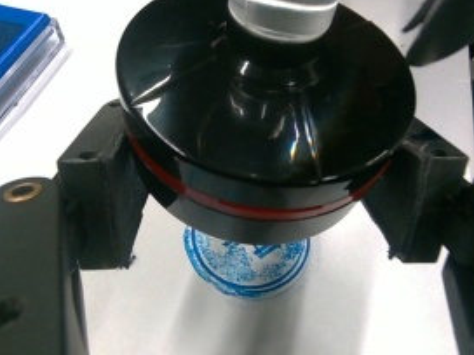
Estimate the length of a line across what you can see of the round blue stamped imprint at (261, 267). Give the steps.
Real size ≈ 3.8 cm
Edge pixels: (189, 259), (302, 272)
Size in the image = sqrt((302 - 189)^2 + (272 - 259)^2) = 114 px
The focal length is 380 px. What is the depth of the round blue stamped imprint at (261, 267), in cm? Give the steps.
Depth = focal length * real size / size in the image = 380 * 3.8 / 114 = 12.7 cm
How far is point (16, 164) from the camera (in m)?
0.146
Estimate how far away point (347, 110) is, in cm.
6.3
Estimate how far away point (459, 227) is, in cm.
6.9
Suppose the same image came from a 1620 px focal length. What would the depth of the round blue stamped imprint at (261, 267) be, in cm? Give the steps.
Depth = focal length * real size / size in the image = 1620 * 3.8 / 114 = 54.0 cm
